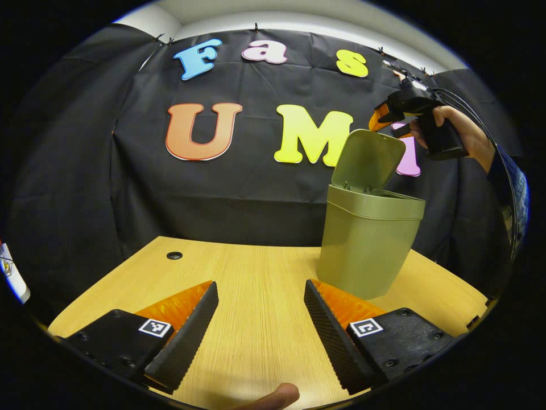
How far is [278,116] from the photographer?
0.655m

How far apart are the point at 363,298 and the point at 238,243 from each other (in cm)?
49.2

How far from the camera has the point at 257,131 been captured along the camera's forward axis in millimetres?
646

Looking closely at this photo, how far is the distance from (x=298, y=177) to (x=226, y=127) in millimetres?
355

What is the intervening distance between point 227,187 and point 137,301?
1.670 ft

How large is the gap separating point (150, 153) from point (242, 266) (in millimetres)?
588

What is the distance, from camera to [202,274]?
42.2 cm

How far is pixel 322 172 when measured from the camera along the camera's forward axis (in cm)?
70.3

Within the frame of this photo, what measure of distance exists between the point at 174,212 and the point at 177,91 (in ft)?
1.960

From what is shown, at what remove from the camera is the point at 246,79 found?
61.4cm

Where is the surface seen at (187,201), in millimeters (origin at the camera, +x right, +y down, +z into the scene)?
(-313, -17, 621)

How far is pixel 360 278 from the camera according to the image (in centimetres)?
31.6

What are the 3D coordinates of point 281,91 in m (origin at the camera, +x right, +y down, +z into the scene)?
(0.046, -0.559, 0.647)

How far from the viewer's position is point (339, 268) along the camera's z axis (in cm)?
34.4

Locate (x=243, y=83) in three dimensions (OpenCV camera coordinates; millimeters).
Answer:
(-116, -593, 615)

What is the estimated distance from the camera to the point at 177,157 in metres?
0.598

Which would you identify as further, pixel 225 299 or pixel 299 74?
pixel 299 74

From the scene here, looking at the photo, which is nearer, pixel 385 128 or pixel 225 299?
pixel 225 299

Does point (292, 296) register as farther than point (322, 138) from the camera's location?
No

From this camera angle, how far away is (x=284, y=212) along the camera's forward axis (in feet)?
2.253

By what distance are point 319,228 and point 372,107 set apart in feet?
2.383
